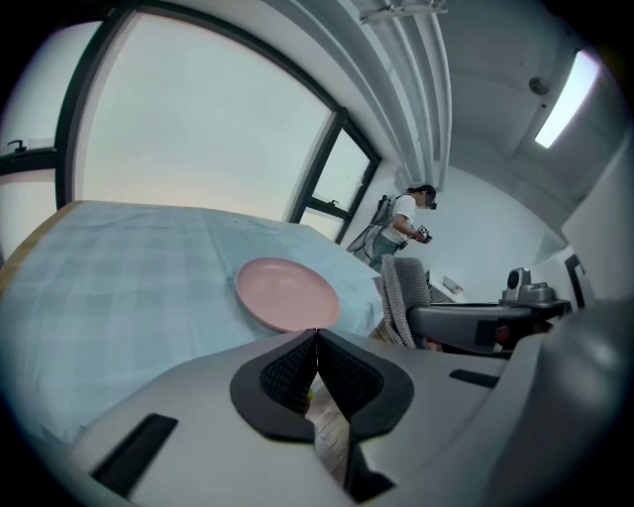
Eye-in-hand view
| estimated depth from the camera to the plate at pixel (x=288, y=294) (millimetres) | 366 |
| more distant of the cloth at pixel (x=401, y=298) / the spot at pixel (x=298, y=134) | spot at pixel (x=298, y=134) |
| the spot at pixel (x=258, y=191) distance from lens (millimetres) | 1036 |
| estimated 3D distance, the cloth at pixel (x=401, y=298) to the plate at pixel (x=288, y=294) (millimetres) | 288 |
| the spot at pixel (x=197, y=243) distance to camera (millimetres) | 369 |
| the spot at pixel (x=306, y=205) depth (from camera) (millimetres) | 1285 |
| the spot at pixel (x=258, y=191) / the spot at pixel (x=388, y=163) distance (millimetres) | 1540 |
